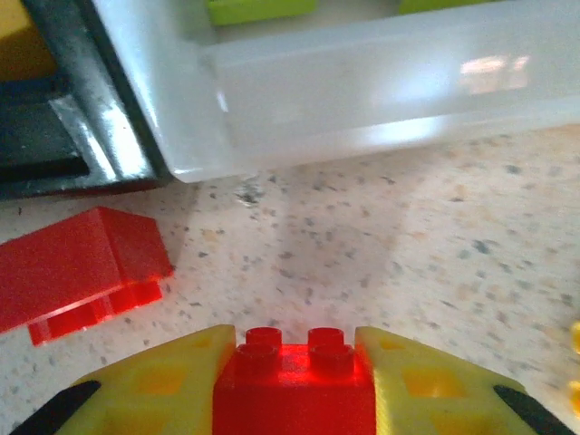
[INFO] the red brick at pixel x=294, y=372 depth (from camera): 0.075 meters
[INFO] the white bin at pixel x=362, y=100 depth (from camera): 0.073 meters
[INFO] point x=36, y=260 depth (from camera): 0.078 meters
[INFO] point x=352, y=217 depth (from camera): 0.108 meters
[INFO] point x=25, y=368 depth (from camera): 0.107 meters
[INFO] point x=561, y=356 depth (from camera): 0.103 meters
